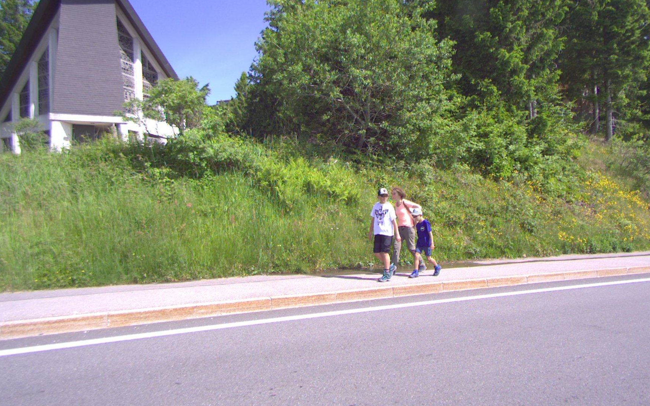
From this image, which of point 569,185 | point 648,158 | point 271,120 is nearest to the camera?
point 569,185

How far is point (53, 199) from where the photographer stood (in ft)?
24.9

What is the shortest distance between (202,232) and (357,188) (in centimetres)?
428

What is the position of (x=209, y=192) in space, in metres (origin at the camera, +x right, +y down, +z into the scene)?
(-2.78, -0.25, 8.89)

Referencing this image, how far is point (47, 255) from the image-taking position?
6.43m

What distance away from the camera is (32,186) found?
772cm

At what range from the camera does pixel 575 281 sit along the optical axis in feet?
22.7

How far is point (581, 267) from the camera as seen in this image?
7.70 meters

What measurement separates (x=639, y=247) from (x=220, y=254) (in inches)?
514

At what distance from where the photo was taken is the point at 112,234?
23.0 feet

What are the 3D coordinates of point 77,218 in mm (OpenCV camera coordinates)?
(-4774, 297, 7125)

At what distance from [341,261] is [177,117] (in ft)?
16.8

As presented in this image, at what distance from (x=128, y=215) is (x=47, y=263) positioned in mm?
1621

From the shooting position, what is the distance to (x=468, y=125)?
12.7 meters

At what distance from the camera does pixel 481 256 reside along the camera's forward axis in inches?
375

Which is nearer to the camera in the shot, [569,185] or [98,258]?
[98,258]

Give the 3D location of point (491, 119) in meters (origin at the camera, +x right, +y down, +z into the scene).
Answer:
(6.77, -3.25, 14.98)

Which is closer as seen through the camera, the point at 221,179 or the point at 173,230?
the point at 173,230

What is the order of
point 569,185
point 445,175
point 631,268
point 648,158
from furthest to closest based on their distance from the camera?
point 648,158 > point 569,185 > point 445,175 > point 631,268

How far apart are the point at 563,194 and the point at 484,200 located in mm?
4532

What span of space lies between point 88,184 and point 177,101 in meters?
2.71

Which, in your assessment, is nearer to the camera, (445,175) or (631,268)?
(631,268)

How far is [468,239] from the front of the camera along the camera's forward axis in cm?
1001
